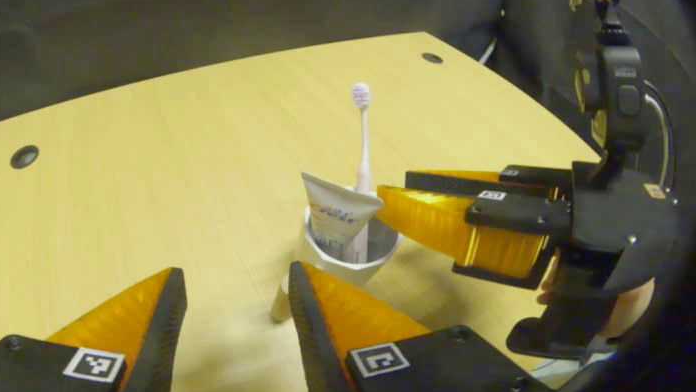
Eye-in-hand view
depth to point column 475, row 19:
96 centimetres
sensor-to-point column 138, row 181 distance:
31 centimetres
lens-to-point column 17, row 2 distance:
18 centimetres
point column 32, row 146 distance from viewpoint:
30 centimetres
